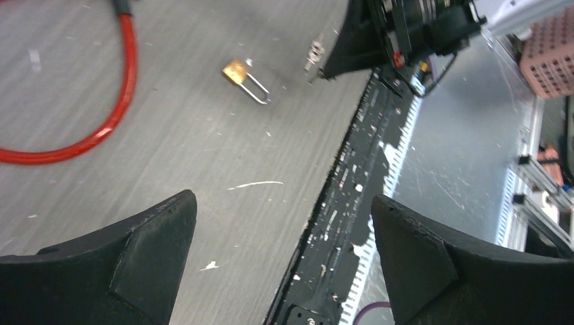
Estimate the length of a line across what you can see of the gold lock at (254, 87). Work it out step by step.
Physical size ≈ 7.5 cm
Opposite edges: (229, 64), (269, 101)
Size in pixels = √((269 − 229)² + (101 − 64)²) = 54 px
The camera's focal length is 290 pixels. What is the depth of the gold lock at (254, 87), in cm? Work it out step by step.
Distance from the camera = focal length × physical size / size in pixels = 290 × 7.5 / 54 = 40.3 cm
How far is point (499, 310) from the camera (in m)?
0.061
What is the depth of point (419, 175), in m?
0.562
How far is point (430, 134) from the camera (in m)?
0.595
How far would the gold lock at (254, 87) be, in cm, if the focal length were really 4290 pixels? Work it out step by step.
Distance from the camera = focal length × physical size / size in pixels = 4290 × 7.5 / 54 = 595.8 cm
